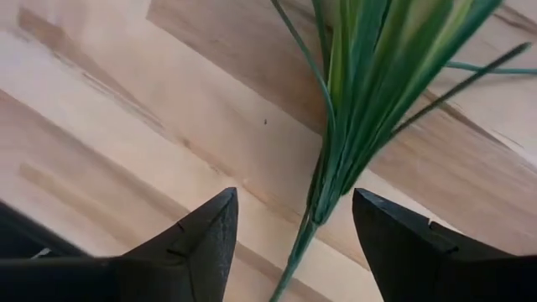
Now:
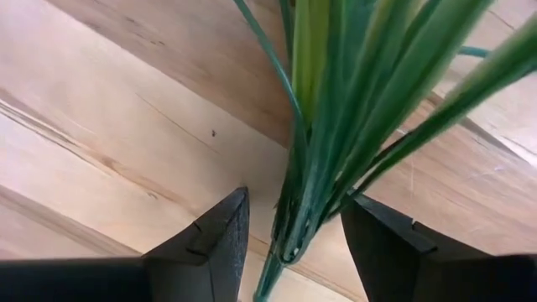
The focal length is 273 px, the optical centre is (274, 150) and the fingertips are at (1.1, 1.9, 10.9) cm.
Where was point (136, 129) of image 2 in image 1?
[209, 118]
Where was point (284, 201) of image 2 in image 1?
[316, 176]
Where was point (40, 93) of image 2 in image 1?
[147, 91]
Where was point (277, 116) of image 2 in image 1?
[315, 110]
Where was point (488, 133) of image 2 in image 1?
[480, 127]
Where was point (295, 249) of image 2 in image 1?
[323, 215]
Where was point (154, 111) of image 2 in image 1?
[224, 106]
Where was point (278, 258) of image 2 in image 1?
[311, 221]
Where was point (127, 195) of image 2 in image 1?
[195, 168]
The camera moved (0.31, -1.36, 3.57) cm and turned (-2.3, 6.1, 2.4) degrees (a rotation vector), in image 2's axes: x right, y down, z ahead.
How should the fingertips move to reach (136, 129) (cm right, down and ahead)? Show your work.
In image 1: (209, 118)
Lens distortion: small
Without the rotation = (209, 118) rotated by (2.3, -6.1, -2.4) degrees = (175, 109)
Parallax in x = 175 - 136 = 39 px
Pixels from centre = 175 - 274 = -99 px
Depth = (focal length * move right - pixels from centre * move ahead) / parallax = (273 * 0.31 - (-99) * 3.57) / 39 = (84.63 - (-353.43)) / 39 = 438.06 / 39 = 11.2 cm
Right of the camera = (x - centre x) * depth / focal length = (136 - 274) * 11.2 / 273 = -5.7 cm
Down from the camera = (y - centre y) * depth / focal length = (129 - 150) * 11.2 / 273 = -0.9 cm
Offset = (right, down, depth) - fingertips = (-5.7, -0.9, 11.2) - (1.1, 1.9, 10.9) = (-6.8, -2.8, 0.3) cm
Between the fingers? no
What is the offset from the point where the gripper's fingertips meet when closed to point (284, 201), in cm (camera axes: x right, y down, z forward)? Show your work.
In image 1: (316, 176)
Lens distortion: small
Without the rotation = (316, 176) rotated by (2.3, -6.1, -2.4) degrees = (287, 164)
Parallax in y = 164 - 201 = -37 px
Pixels from centre = 164 - 150 = 14 px
Depth = (focal length * move down - pixels from centre * move ahead) / parallax = (273 * (-1.36) - 14 * 3.57) / (-37) = (-371.28 - 49.98) / (-37) = -421.26 / (-37) = 11.4 cm
Right of the camera = (x - centre x) * depth / focal length = (284 - 274) * 11.4 / 273 = 0.4 cm
Down from the camera = (y - centre y) * depth / focal length = (201 - 150) * 11.4 / 273 = 2.1 cm
Offset = (right, down, depth) - fingertips = (0.4, 2.1, 11.4) - (1.1, 1.9, 10.9) = (-0.7, 0.2, 0.5) cm
Between the fingers? yes
